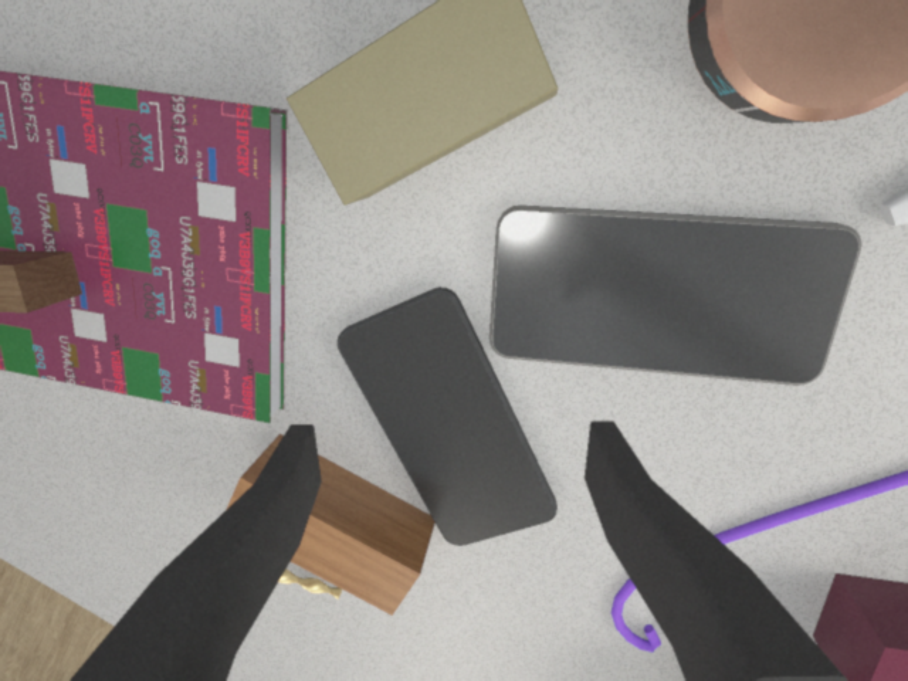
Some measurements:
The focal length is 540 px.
> Quick check: the block at pixel column 866, row 627 or the block at pixel column 358, row 535, which is closer to the claw?
The block at pixel column 358, row 535
> sideways + vertical offset from gripper axis to the book
Roughly is fine.
0.15 m to the left and 0.03 m up
> Say whether I should move up or down, in my camera's view, to point at point column 475, row 671.
Down
> Please tell me the depth of the block at pixel column 423, row 92 as seen from the camera. Roughly is fine.
Approx. 0.20 m
